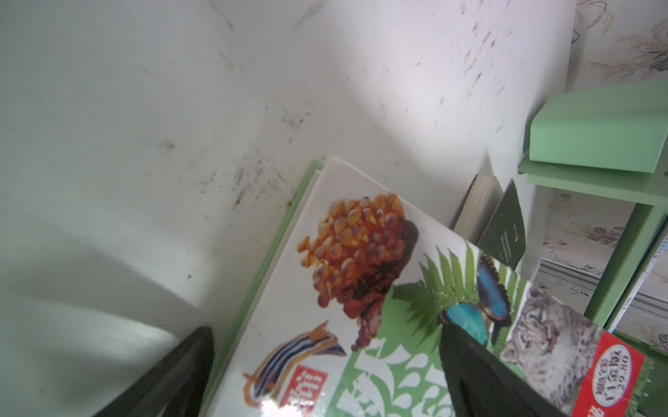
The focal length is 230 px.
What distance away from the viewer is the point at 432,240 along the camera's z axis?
0.111 meters

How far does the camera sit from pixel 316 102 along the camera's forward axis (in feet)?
0.325

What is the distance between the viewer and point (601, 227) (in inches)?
22.32

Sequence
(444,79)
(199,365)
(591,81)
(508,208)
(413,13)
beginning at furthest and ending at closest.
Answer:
(591,81)
(508,208)
(444,79)
(413,13)
(199,365)

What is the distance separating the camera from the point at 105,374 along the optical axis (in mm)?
74

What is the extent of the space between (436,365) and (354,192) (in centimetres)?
8.6

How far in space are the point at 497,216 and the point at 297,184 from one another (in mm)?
192

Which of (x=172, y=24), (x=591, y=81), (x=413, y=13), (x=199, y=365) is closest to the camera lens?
(x=172, y=24)

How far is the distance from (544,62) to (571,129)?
0.075 metres

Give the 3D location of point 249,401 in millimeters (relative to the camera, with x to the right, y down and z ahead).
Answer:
(-30, 68, 87)

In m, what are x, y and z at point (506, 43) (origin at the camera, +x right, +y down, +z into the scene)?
(0.145, -0.124, 0.192)

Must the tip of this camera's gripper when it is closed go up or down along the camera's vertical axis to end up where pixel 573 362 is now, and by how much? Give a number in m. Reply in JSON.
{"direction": "down", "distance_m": 0.046}

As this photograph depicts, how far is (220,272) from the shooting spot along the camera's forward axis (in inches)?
3.52

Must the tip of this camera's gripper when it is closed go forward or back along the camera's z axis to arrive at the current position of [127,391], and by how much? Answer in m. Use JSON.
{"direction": "back", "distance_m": 0.031}

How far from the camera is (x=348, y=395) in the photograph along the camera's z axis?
9.7 cm

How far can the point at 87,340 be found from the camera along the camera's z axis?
0.229 ft

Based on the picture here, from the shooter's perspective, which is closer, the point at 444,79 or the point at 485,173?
the point at 444,79

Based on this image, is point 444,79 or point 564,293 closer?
point 444,79

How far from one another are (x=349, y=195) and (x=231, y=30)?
0.067 meters

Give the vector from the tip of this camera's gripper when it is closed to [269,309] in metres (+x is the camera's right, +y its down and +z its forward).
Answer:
(-0.024, -0.013, -0.005)

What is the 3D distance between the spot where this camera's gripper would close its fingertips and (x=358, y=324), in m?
0.013

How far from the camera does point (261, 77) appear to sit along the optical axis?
0.274 feet

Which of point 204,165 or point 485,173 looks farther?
point 485,173

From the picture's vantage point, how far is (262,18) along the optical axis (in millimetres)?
79

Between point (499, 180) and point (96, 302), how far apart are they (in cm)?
33.3

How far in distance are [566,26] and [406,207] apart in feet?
1.200

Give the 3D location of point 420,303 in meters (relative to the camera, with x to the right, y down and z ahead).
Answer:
(0.041, 0.042, 0.108)
